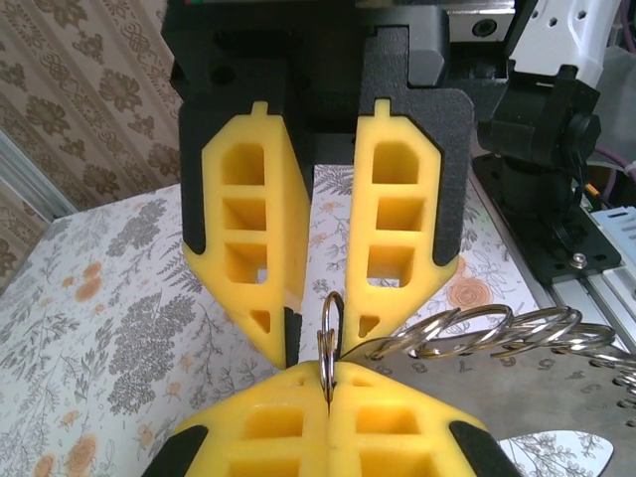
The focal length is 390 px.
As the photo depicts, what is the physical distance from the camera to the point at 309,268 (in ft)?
1.460

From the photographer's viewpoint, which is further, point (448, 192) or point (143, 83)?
point (143, 83)

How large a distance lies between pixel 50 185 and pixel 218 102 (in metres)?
0.809

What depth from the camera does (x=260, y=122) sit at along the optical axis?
0.304ft

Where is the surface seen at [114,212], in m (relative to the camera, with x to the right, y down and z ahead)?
(-0.361, -0.047, 0.673)

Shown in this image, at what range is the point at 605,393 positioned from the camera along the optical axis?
0.112 meters

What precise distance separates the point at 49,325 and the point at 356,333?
563 millimetres

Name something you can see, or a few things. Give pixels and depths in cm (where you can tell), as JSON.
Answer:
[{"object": "keyring", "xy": [330, 333]}, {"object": "flat silvery blade", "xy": [556, 402], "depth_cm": 11.7}]

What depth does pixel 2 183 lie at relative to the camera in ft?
2.230

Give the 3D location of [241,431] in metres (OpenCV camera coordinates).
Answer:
(-0.014, 0.033, 0.066)

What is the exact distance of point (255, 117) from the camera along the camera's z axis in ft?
0.305

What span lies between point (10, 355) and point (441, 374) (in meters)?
0.587

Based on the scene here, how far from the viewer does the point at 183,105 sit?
0.312 ft

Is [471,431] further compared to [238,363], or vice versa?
[238,363]

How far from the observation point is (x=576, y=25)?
280 mm

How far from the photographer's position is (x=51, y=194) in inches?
29.03

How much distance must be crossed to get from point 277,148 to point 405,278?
45 millimetres

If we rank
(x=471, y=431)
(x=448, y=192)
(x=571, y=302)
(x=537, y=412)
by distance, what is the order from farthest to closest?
(x=571, y=302) → (x=537, y=412) → (x=448, y=192) → (x=471, y=431)
